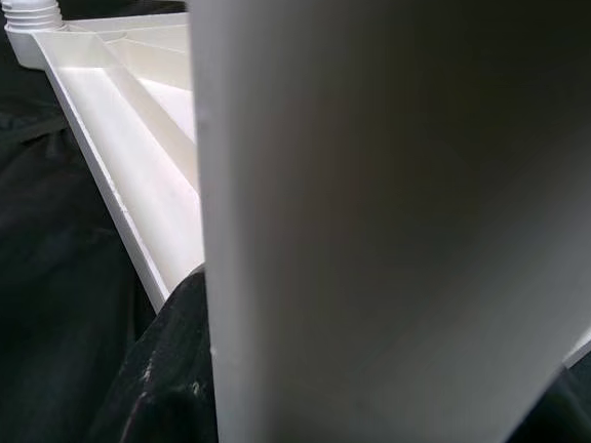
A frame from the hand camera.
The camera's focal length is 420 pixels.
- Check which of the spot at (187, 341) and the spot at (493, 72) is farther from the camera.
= spot at (187, 341)
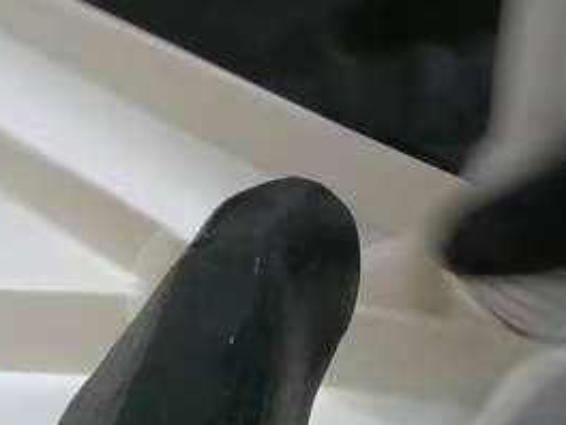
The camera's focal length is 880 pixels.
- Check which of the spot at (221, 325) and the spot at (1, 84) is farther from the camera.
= spot at (1, 84)
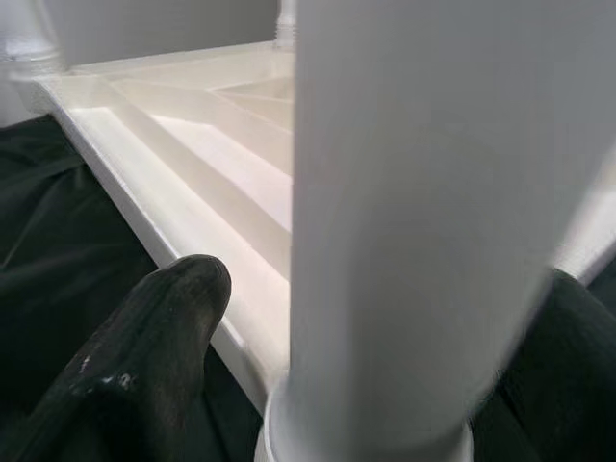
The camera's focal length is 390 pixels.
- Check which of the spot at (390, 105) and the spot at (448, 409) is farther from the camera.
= spot at (448, 409)
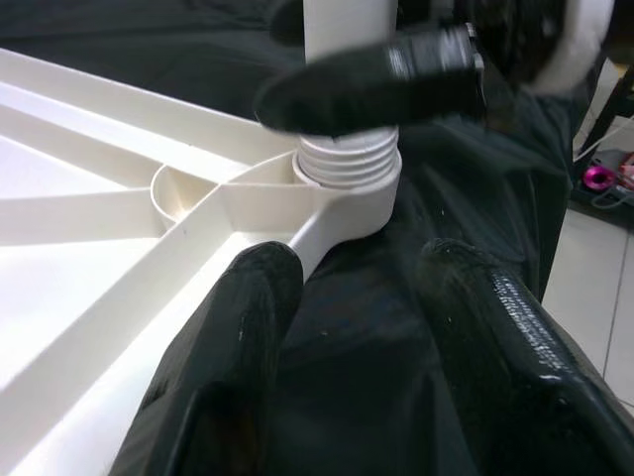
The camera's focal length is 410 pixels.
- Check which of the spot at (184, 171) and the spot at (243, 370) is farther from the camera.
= spot at (184, 171)
